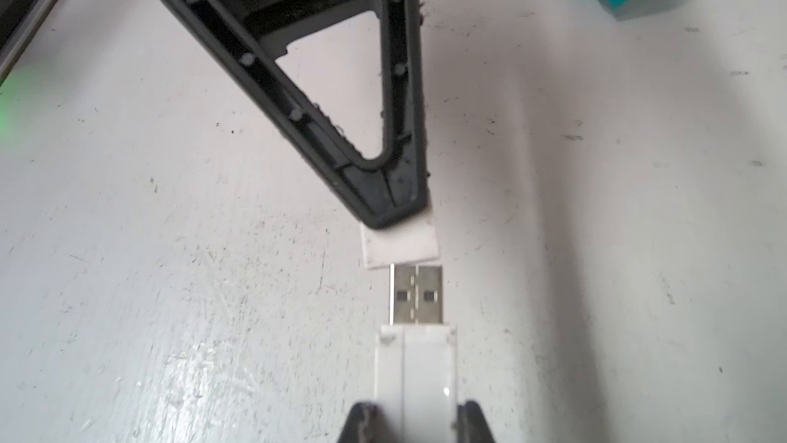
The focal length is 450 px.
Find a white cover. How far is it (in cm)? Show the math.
Pixel: (400, 247)
Endpoints: (360, 245), (437, 233)
Span in the image = √((437 − 360)² + (245 − 233)²) = 78 px
Actual span ≈ 1.8 cm
Depth = focal length × actual span ÷ span in the image = 450 × 1.8 ÷ 78 = 10.4 cm
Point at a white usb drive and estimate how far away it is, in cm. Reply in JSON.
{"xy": [414, 365], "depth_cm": 9.5}
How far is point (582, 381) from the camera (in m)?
0.180
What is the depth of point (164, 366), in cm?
18.6
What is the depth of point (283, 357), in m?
0.187
